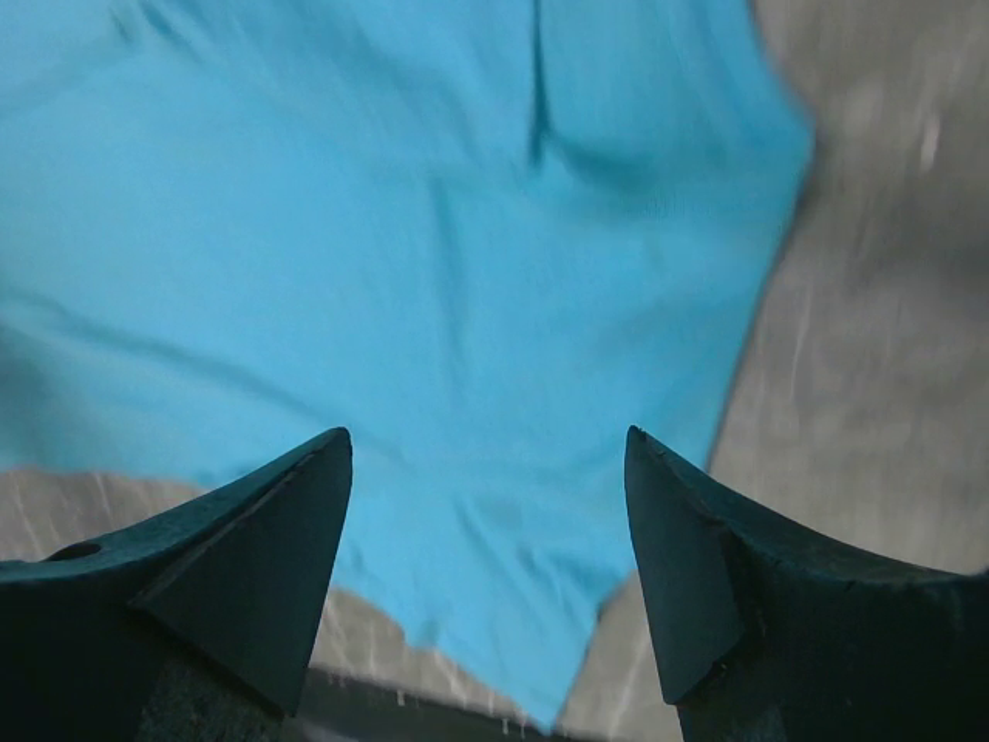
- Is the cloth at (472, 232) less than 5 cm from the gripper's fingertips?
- No
